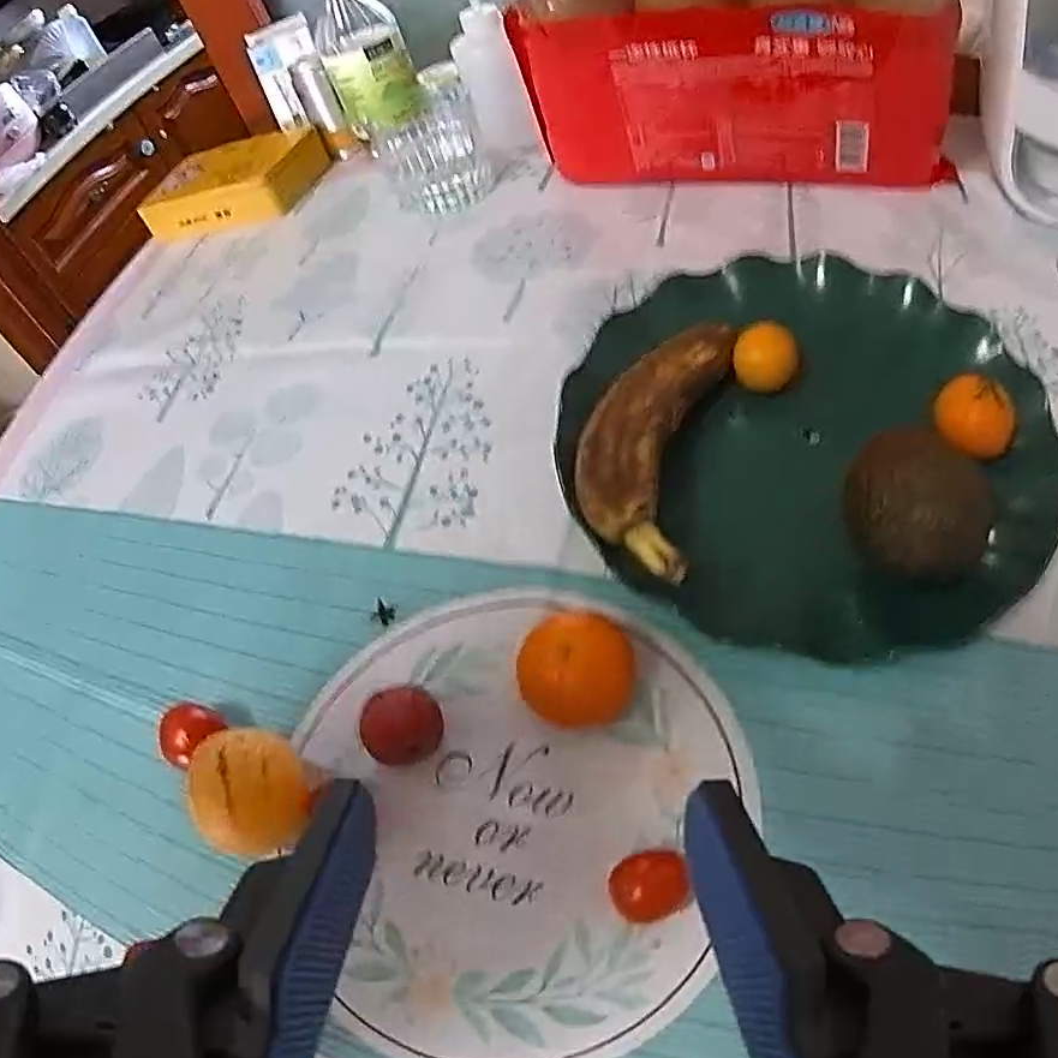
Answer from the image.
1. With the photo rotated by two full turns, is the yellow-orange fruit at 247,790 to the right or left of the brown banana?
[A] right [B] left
[B]
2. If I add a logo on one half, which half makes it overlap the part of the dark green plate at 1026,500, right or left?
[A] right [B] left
[A]
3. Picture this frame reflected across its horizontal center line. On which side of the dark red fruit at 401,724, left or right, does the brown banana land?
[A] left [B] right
[B]
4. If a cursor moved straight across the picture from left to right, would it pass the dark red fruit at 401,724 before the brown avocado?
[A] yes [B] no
[A]
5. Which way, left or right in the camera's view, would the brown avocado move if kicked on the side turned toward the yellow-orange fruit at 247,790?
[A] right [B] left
[A]
